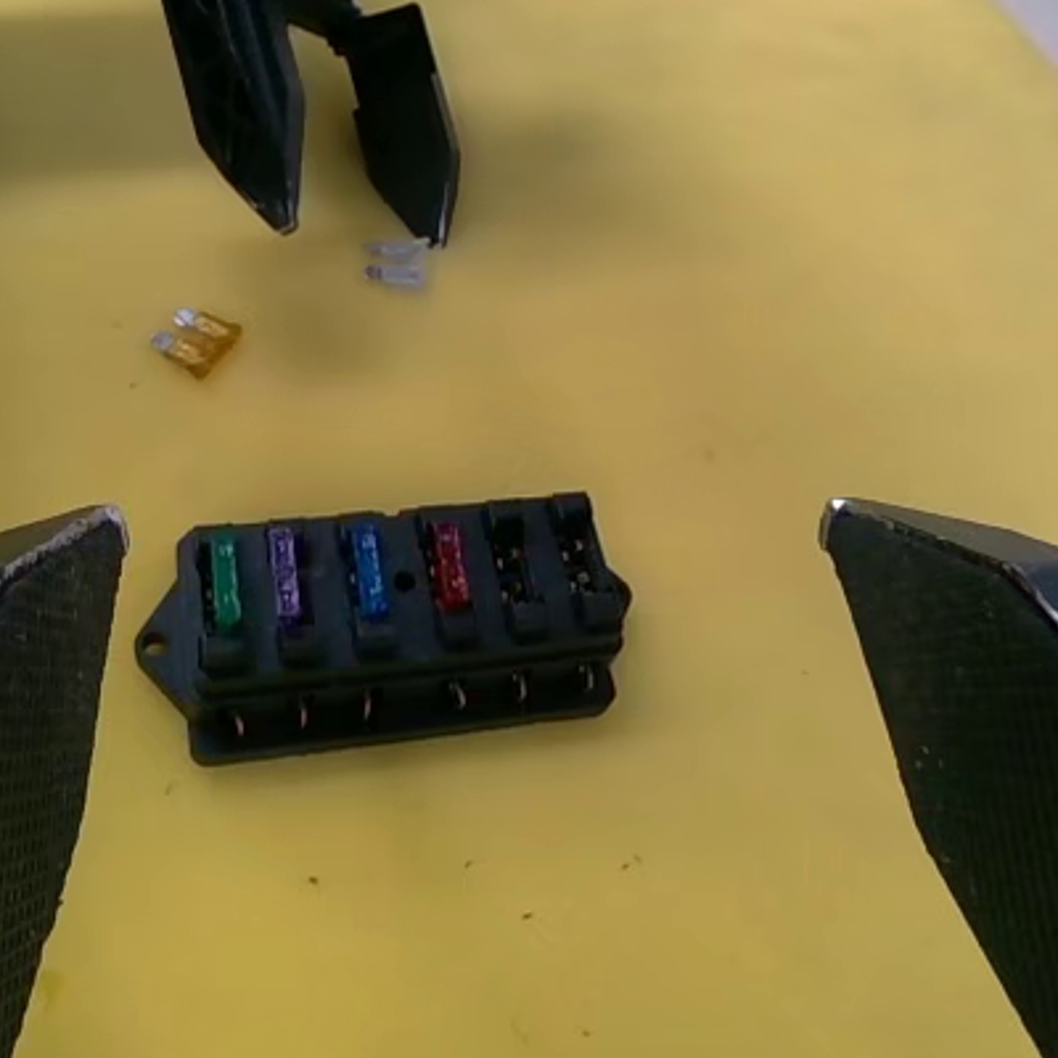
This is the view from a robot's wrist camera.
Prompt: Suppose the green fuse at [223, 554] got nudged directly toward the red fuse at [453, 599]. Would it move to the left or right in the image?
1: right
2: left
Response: 1

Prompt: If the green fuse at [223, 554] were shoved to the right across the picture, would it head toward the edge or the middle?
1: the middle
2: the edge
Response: 1

